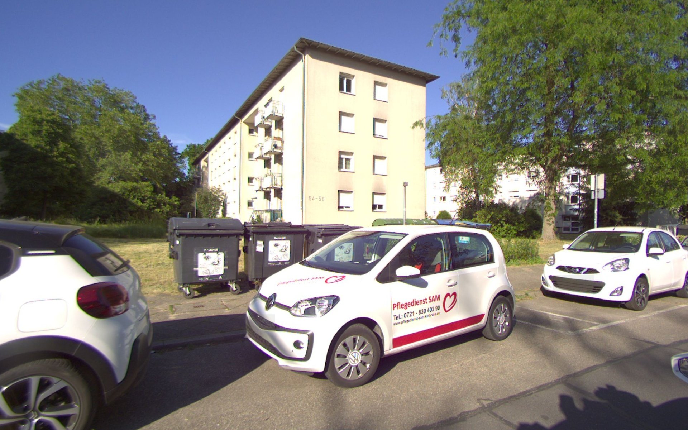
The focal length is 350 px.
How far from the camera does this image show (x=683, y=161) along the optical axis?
16485 mm

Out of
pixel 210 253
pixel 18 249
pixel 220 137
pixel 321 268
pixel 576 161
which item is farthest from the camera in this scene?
pixel 220 137

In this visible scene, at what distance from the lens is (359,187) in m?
26.5

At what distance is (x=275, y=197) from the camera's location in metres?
29.4

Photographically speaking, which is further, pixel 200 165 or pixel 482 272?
pixel 200 165

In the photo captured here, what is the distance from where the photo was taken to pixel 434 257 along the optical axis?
437 cm

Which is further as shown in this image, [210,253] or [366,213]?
[366,213]

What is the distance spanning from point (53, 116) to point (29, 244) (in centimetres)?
4366

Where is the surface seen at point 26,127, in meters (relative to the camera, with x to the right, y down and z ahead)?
(-30.69, -8.27, 33.81)

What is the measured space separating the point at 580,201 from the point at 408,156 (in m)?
24.8

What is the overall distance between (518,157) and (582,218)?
90.4ft

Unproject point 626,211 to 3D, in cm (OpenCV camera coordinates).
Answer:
(2978, -62, 3750)

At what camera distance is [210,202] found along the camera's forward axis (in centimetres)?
4585

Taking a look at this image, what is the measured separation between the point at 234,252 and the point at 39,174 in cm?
3891

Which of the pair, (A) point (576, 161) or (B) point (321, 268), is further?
(A) point (576, 161)

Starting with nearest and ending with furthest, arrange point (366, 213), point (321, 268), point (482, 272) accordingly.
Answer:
1. point (321, 268)
2. point (482, 272)
3. point (366, 213)

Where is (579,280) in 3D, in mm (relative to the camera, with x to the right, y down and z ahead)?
(4563, 1177, 6918)

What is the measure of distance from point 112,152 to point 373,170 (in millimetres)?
44837

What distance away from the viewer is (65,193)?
3575 centimetres

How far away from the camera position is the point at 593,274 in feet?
21.7

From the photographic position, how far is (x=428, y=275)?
12.7 feet

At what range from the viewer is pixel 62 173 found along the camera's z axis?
34761 mm

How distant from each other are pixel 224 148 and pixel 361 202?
94.8 ft
